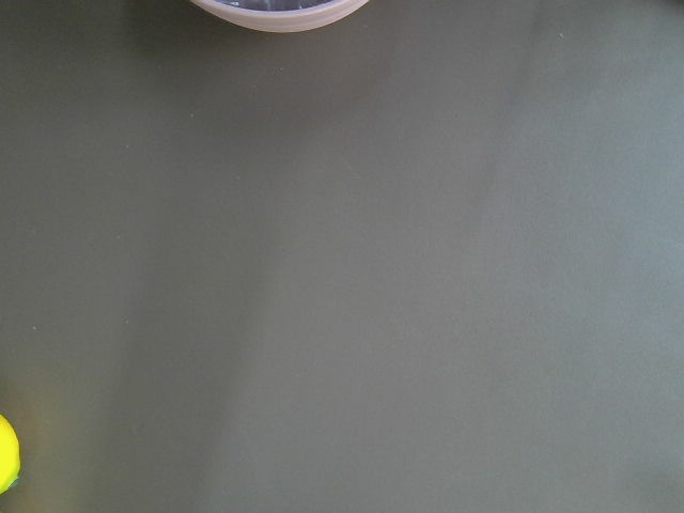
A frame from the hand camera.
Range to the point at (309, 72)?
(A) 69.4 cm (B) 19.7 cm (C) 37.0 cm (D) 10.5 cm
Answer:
(C) 37.0 cm
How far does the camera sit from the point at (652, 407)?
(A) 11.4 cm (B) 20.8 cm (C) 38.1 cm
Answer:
(C) 38.1 cm
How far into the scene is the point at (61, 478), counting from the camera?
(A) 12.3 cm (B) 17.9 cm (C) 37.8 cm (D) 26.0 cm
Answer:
(C) 37.8 cm
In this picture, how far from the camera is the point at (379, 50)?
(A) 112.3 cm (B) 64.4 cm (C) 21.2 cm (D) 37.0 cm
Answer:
(D) 37.0 cm
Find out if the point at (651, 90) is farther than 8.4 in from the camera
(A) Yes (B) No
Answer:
(A) Yes
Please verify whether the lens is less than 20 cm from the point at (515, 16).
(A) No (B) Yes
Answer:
(A) No
